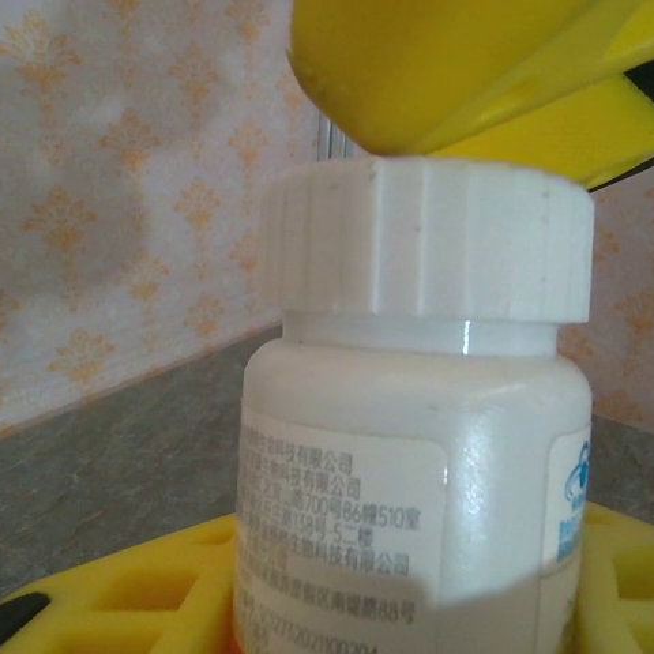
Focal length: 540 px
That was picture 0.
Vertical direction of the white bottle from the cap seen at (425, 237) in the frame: down
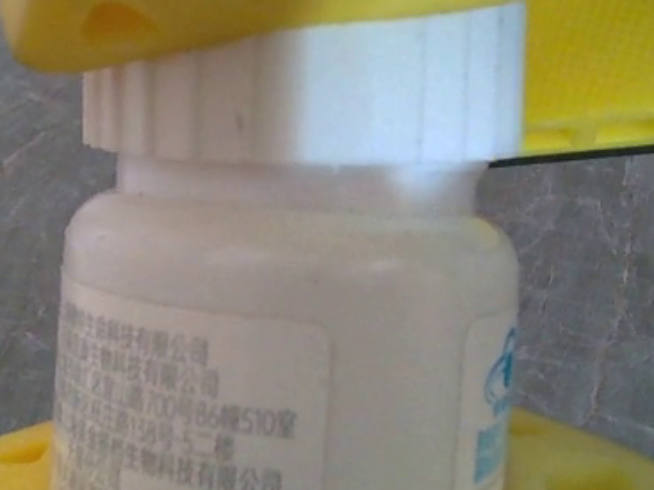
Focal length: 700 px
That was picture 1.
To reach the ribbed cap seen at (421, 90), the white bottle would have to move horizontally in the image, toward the right.
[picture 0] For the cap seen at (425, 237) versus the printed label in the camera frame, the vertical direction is up.
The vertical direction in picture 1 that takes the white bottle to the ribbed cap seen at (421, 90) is up.
